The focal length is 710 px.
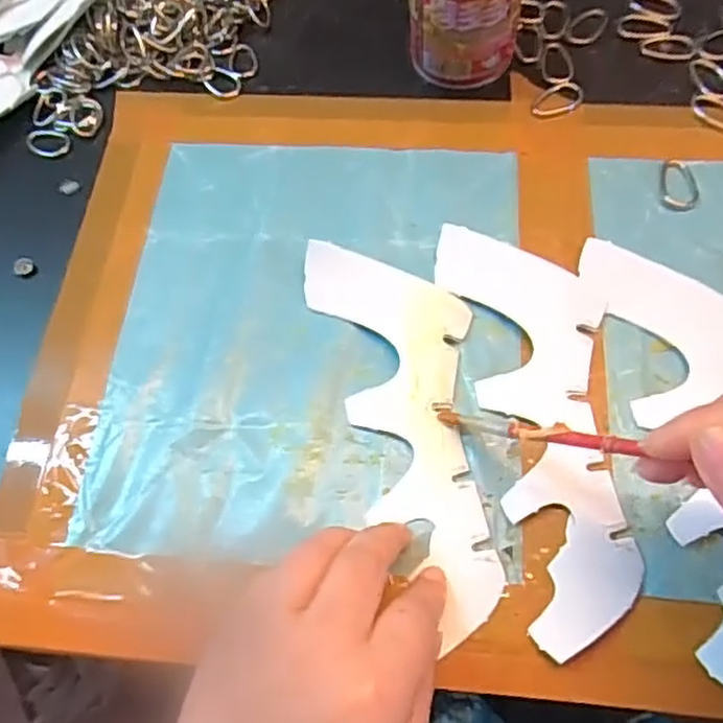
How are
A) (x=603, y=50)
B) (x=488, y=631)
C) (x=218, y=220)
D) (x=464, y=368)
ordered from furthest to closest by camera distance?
(x=603, y=50) > (x=218, y=220) > (x=464, y=368) > (x=488, y=631)

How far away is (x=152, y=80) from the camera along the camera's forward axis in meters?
0.462

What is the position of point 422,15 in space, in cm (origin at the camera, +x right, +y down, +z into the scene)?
(3.6, -20.1, 41.0)

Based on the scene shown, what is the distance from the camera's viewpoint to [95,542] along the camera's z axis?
0.334m

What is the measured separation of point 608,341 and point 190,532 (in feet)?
0.748

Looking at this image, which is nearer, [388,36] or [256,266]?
[256,266]

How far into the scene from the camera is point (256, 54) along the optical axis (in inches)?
18.57

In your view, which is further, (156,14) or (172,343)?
(156,14)

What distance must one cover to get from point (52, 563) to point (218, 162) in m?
0.246

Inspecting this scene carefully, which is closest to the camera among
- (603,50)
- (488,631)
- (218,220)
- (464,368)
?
(488,631)

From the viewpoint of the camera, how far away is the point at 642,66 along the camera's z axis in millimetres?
446

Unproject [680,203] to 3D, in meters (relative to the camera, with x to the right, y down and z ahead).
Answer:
(0.179, -0.089, 0.394)

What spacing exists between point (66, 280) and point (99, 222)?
0.138 feet

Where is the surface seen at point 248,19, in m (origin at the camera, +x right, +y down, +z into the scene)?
(-0.077, -0.233, 0.480)

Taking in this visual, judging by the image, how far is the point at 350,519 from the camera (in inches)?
12.94

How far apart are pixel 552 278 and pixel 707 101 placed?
0.537 feet

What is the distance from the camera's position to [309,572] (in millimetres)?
266

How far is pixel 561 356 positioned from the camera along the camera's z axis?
35.7 cm

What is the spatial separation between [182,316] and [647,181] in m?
0.272

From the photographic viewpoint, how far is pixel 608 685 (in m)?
0.289

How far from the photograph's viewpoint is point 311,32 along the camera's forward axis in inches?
18.73

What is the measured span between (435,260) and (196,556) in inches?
7.71

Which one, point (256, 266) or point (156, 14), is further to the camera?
point (156, 14)
